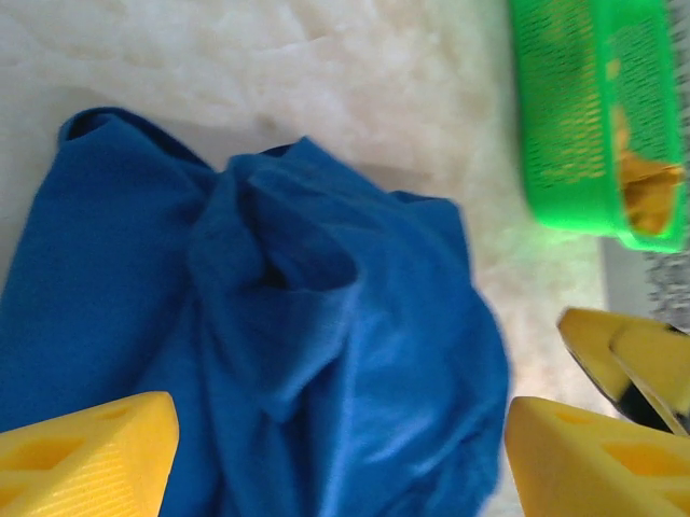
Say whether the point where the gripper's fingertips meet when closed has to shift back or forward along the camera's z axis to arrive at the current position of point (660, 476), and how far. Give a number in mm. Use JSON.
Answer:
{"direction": "back", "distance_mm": 31}

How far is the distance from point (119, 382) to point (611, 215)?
398 millimetres

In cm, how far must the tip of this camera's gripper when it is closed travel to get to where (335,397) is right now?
5.8

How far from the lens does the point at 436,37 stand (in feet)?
1.234

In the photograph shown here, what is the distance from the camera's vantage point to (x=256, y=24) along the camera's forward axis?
25.6cm

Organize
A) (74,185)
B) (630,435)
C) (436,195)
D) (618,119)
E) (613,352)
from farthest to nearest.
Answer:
(618,119) > (436,195) > (613,352) > (74,185) > (630,435)

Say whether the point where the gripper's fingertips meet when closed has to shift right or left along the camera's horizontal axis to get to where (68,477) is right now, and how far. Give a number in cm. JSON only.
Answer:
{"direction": "left", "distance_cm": 3.9}

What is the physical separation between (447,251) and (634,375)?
100 millimetres

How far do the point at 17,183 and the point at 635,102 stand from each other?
672 mm

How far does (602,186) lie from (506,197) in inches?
3.41

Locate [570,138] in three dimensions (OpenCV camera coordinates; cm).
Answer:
(22.3, -11.8, 40.2)

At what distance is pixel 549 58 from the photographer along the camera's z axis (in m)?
0.423

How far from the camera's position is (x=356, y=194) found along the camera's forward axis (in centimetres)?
20.5

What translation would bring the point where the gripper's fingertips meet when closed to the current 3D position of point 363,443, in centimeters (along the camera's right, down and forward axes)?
(1.0, 4.4, 8.9)

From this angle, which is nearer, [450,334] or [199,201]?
[199,201]

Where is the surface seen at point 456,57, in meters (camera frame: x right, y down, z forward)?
(0.112, -0.192, 0.396)

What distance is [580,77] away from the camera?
392 mm

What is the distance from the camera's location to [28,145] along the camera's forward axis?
17.7cm

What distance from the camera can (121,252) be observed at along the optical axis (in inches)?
6.82

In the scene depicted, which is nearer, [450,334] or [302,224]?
[302,224]

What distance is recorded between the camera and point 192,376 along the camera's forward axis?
0.537 feet

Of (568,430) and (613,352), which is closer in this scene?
(568,430)

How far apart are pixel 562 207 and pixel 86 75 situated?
0.409 meters

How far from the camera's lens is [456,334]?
212 mm

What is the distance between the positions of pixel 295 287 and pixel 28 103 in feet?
0.461

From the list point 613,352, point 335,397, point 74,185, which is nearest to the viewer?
point 335,397

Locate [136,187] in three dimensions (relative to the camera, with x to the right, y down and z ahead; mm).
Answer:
(-86, -32, 181)
